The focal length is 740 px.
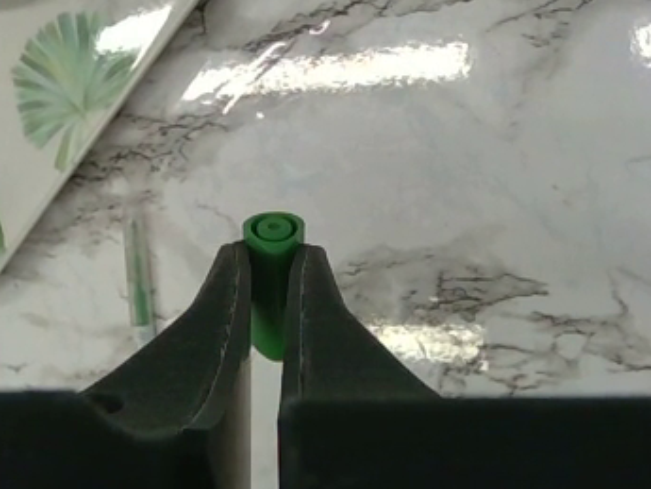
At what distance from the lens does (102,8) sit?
309 millimetres

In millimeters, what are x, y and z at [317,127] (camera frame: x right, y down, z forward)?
(-3, -46, 288)

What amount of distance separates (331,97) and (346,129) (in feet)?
0.045

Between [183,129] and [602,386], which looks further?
[183,129]

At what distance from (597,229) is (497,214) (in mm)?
34

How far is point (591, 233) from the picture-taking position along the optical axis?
0.846ft

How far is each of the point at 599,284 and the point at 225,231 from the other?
147mm

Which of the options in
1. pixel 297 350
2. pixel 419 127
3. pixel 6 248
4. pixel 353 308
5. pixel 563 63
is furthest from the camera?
pixel 6 248

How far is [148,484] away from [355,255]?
0.244 metres

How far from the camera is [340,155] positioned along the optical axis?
0.287 meters

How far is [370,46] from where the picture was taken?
0.901 feet

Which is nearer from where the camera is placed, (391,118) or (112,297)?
(391,118)

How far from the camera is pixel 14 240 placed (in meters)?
0.349

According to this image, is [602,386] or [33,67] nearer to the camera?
[602,386]

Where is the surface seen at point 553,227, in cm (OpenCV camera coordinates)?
(8.0, -0.6, 26.2)

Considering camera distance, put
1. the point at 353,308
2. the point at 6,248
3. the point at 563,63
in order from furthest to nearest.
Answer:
the point at 6,248 → the point at 353,308 → the point at 563,63

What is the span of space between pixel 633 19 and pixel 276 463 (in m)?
0.237

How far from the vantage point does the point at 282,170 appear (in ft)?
0.976

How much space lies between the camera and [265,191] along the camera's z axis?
0.302 meters

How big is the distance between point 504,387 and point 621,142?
9.8 centimetres

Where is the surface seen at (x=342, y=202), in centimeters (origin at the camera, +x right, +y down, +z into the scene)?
(0.7, -1.7, 29.0)

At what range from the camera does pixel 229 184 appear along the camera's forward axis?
308 mm

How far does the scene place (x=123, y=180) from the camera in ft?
1.075
